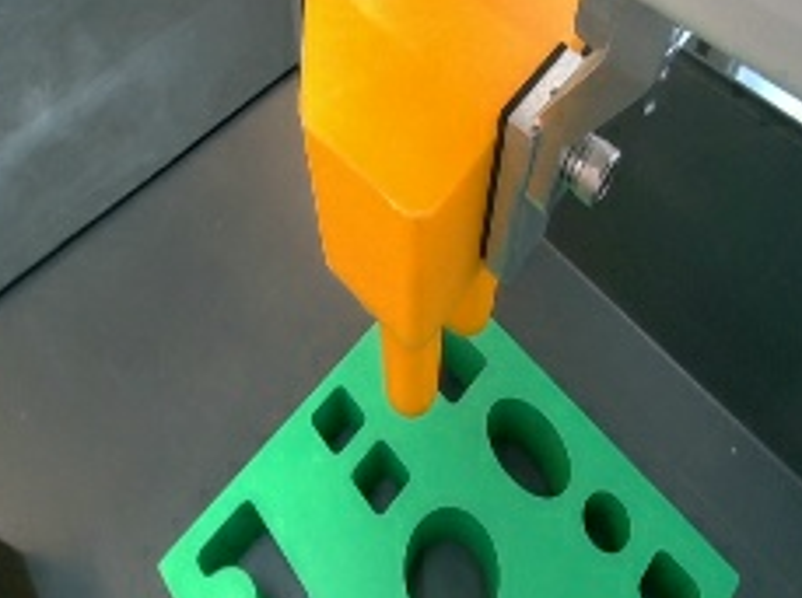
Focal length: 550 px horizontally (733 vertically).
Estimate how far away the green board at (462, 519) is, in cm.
31.9
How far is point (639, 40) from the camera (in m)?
0.094
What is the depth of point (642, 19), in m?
0.091
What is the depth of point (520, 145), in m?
0.111
